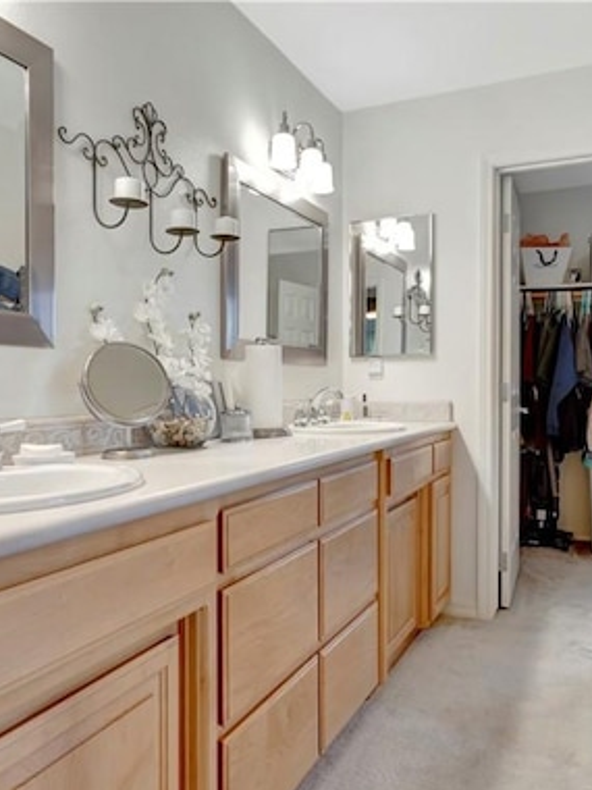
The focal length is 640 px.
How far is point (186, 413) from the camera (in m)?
1.736
